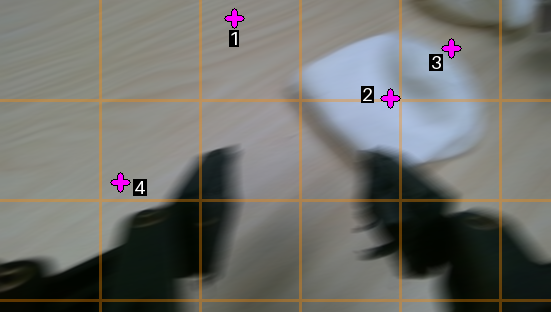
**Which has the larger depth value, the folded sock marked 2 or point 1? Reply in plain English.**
Point 1, I'd say.

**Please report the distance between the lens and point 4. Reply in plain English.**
13.6 cm or so.

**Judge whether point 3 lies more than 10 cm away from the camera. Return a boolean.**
true

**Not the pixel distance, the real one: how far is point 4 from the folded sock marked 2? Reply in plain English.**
Somewhere around 15.0 cm.

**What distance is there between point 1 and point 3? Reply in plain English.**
It comes to 16.3 cm.

